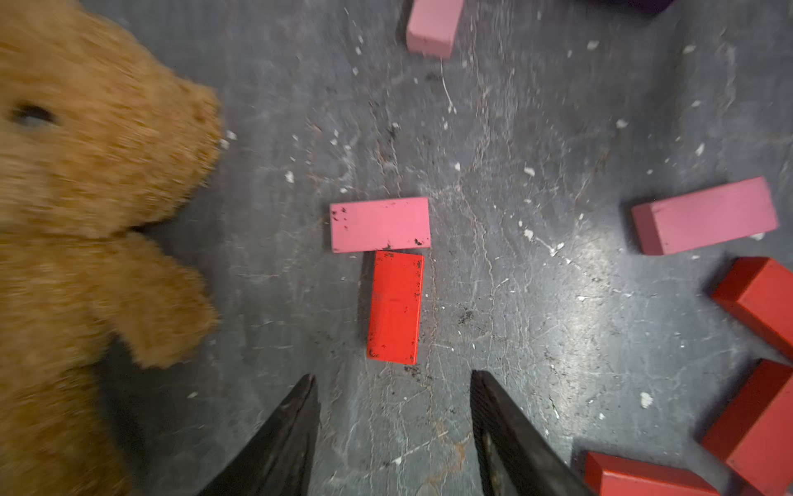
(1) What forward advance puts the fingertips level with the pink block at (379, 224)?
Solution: About 3.5 in.
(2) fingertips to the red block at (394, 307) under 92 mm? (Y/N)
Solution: Y.
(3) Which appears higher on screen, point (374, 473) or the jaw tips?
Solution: The jaw tips.
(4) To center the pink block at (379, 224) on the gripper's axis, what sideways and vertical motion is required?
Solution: Left: 0.4 in and up: 0.8 in.
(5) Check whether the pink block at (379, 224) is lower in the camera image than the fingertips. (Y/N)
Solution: N.
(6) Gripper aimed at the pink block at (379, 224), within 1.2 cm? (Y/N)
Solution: N.
